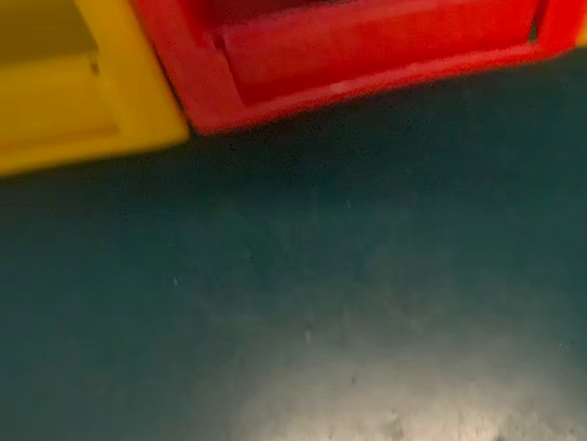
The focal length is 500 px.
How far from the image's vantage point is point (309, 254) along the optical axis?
0.185 metres

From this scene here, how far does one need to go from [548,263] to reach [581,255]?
0.015 m

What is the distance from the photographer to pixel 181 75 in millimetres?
127

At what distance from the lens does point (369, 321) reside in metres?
0.188

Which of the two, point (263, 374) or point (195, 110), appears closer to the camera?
point (195, 110)

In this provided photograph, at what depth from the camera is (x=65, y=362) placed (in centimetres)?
19.3

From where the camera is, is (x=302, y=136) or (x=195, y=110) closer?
(x=195, y=110)

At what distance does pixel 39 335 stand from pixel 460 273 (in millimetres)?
147

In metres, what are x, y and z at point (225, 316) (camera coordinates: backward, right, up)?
(-0.189, -0.022, -0.031)

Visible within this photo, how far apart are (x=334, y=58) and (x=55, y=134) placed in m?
0.073

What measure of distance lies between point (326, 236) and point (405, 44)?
76 mm

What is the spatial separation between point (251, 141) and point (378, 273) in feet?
0.210

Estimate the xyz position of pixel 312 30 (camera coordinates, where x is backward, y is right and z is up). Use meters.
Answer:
(-0.123, 0.005, 0.044)

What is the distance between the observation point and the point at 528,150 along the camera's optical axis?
0.177 metres

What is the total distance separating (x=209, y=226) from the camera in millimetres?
185

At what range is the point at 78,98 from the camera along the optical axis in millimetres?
135

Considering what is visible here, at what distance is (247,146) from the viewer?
0.181m

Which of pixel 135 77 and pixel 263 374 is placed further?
pixel 263 374

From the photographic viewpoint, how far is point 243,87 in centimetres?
13.4

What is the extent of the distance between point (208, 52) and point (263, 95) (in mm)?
20

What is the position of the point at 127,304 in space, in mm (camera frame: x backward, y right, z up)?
(-190, -54, -26)
